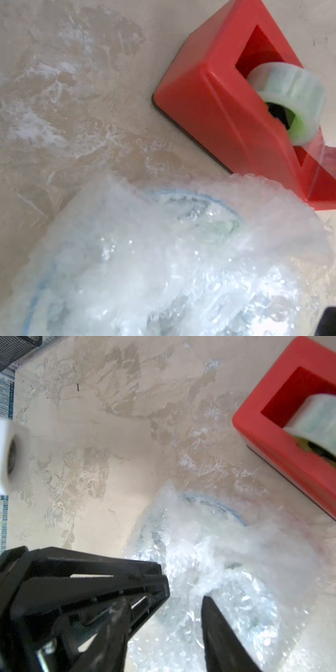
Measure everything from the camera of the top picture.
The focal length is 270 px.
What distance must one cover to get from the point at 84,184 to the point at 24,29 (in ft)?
0.256

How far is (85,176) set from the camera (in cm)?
16.4

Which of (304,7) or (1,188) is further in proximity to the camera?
(304,7)

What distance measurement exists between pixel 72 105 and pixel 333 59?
26.2 cm

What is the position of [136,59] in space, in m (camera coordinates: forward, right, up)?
(0.176, -0.018, 0.062)

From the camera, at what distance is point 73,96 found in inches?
6.41

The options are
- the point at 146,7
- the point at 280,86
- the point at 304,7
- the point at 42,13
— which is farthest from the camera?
the point at 304,7

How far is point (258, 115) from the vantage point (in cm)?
14.1

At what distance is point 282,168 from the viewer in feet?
0.542

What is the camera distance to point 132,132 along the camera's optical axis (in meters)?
0.175

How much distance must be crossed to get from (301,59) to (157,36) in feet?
0.483

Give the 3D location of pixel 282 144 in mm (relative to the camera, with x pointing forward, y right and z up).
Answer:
(152, 69, 13)

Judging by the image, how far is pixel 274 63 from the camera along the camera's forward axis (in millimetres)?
143

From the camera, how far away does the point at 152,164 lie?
0.180 m

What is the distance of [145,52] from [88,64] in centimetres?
3.5

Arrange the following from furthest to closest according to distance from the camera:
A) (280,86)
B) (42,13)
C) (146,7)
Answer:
(146,7) > (42,13) > (280,86)

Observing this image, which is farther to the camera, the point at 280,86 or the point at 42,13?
the point at 42,13

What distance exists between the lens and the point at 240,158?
178 mm

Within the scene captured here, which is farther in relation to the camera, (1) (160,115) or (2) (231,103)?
(1) (160,115)

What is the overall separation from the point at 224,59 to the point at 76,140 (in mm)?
91

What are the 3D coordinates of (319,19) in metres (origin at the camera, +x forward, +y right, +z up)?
(0.254, 0.152, 0.139)

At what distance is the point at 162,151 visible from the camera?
7.19 inches

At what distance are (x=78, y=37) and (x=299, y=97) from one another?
125 millimetres
